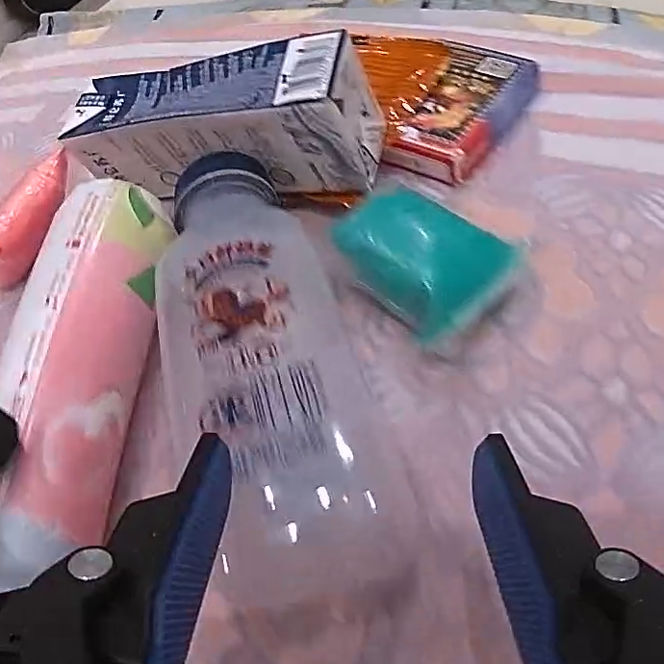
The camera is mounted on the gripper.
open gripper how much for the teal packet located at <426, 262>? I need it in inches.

2.2 inches

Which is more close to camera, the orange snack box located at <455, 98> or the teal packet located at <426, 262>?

the teal packet

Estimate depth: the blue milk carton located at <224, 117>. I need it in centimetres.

20.3 centimetres

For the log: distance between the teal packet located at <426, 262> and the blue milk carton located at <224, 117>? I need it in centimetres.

9.0 centimetres

